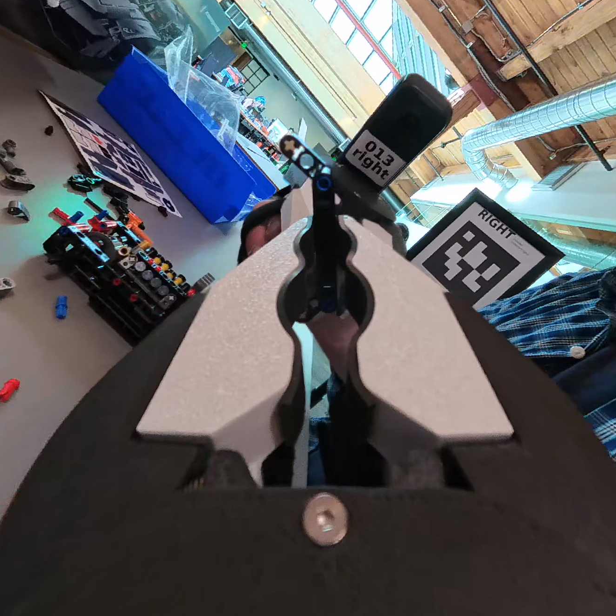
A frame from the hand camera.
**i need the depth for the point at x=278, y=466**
about 319 mm

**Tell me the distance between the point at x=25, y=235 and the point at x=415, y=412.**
about 298 mm

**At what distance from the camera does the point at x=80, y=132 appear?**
about 427 mm

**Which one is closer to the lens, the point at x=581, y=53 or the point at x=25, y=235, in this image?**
the point at x=25, y=235

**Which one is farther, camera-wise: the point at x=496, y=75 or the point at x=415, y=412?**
the point at x=496, y=75

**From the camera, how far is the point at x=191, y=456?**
about 65 mm

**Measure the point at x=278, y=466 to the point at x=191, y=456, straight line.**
about 272 mm

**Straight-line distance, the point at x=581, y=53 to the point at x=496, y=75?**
about 857 mm

